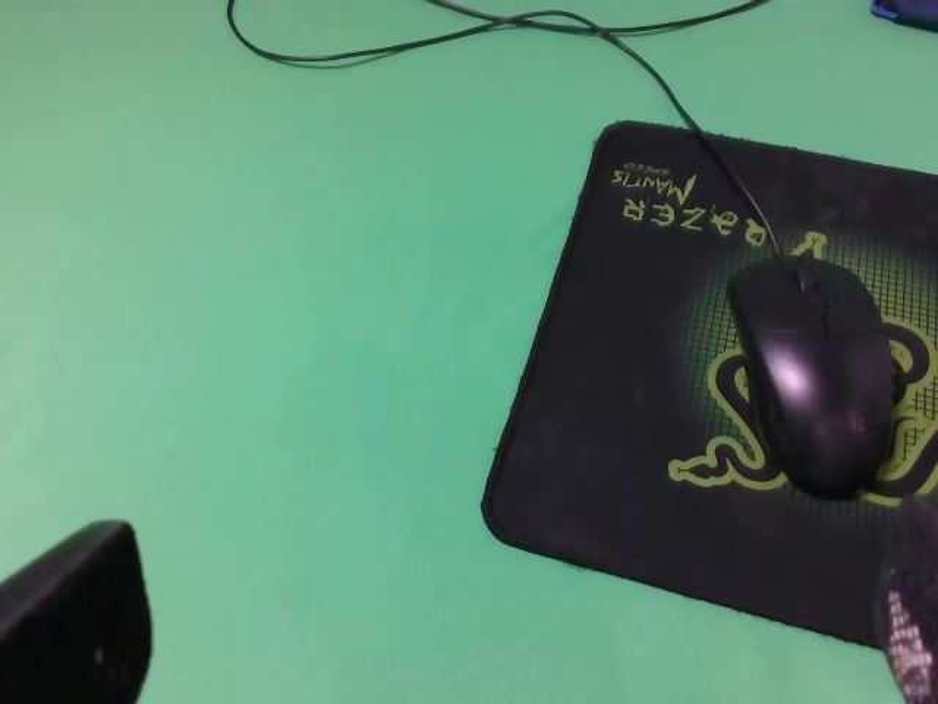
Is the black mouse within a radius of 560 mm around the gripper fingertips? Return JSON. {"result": true}
